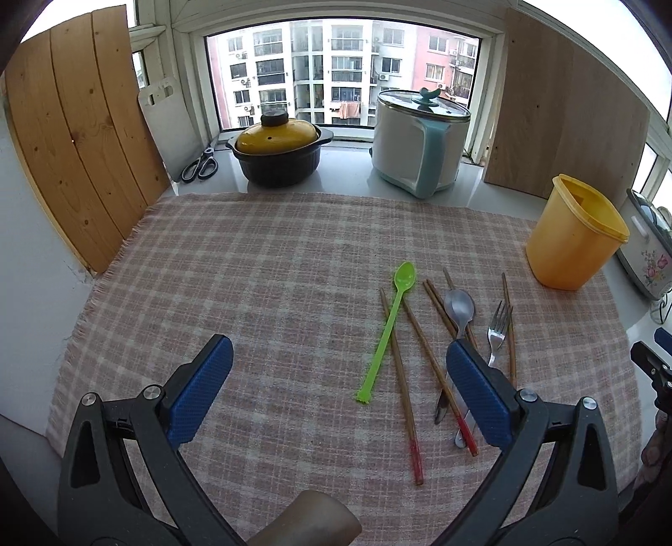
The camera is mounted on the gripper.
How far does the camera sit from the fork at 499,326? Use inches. 10.3 in
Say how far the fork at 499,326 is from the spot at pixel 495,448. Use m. 0.145 m
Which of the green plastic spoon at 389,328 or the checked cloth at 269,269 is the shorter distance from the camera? the green plastic spoon
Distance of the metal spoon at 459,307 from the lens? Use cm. 26.8 cm
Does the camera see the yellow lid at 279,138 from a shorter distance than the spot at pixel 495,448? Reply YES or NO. NO
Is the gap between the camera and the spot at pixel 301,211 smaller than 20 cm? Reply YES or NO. NO
